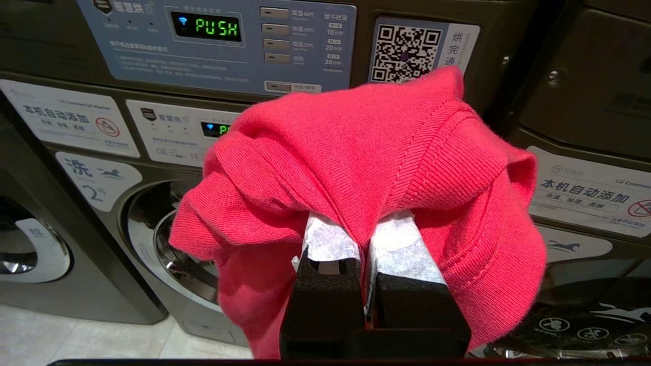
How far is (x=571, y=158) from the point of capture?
389 millimetres

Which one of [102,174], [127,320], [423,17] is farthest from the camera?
[127,320]

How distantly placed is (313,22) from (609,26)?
27.3cm

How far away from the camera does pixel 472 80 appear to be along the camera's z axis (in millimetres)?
366

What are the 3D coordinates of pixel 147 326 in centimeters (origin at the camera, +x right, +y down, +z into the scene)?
(-65.2, 52.9, 120.5)

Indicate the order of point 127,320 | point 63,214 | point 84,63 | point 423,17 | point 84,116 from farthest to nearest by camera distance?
point 127,320 → point 63,214 → point 84,116 → point 84,63 → point 423,17

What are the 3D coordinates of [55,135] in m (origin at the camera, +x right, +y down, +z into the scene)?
(-0.416, -0.072, 0.506)

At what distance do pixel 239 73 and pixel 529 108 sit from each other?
1.111ft

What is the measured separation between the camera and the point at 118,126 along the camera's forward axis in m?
0.464

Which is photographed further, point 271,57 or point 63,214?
point 63,214

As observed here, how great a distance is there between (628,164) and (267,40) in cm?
43.0

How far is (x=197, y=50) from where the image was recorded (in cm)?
35.8

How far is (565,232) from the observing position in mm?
473

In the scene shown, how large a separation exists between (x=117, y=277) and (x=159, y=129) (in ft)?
2.353

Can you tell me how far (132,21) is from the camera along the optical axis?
1.127 feet

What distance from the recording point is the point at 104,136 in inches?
19.13

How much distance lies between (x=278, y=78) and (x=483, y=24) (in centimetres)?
21.7

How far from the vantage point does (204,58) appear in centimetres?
36.4

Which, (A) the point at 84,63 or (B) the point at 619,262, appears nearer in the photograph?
(A) the point at 84,63

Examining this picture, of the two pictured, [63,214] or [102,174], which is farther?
[63,214]

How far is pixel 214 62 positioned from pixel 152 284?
2.469ft

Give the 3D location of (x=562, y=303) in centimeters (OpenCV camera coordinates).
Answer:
(45.5, 23.1, 62.3)

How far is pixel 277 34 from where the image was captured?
336mm
